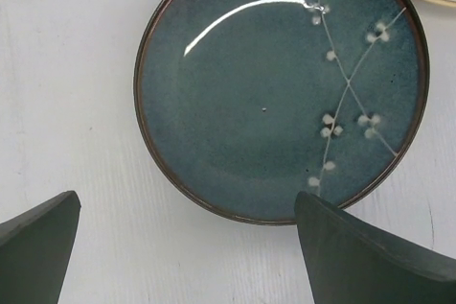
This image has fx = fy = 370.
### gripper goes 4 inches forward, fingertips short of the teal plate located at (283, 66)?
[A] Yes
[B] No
A

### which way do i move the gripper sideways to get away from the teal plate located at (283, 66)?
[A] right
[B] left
B

